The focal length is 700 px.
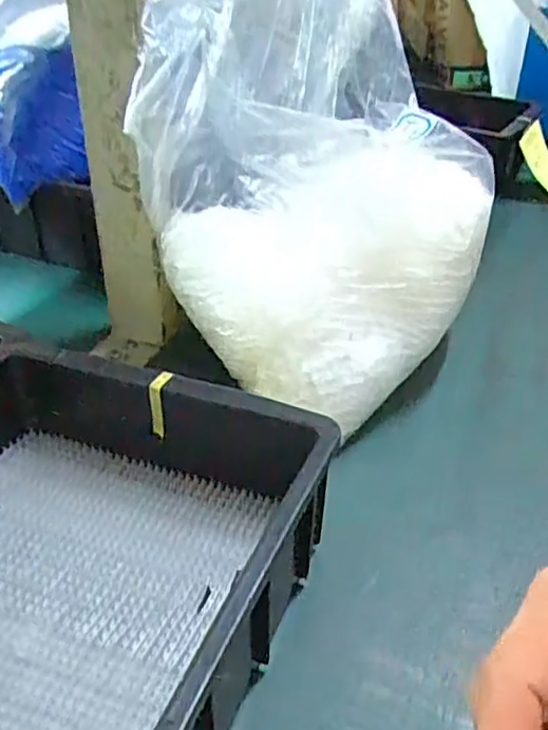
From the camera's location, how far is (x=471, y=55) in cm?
142.1

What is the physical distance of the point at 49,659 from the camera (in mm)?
298

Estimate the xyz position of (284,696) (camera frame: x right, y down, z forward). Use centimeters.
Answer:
(0.5, 15.0, 31.0)

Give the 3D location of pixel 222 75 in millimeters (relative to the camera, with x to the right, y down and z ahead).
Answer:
(-35, -198, 489)

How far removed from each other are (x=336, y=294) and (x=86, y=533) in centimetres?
21.0

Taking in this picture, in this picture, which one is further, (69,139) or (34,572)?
(69,139)

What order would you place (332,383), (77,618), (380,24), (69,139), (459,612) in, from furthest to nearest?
(69,139)
(380,24)
(332,383)
(459,612)
(77,618)

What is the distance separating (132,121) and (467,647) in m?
0.33

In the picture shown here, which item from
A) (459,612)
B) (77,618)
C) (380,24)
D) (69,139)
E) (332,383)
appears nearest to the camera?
(77,618)

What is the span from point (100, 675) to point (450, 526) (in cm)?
21.8

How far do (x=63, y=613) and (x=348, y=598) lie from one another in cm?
14.1

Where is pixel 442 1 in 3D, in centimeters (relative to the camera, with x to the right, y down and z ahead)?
(30.8, -65.8, 126.6)

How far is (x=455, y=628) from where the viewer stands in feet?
1.13

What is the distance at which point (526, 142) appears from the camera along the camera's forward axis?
0.86m

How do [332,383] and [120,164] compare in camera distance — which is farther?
[120,164]

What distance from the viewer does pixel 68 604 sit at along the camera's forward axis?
321mm

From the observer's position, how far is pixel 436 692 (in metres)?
0.31

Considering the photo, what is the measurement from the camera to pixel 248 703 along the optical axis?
1.010 feet

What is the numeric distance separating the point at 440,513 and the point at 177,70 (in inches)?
11.76

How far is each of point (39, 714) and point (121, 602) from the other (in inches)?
2.29

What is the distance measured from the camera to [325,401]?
440 millimetres

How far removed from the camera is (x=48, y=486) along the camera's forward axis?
384 millimetres

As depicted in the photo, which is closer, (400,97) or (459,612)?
(459,612)
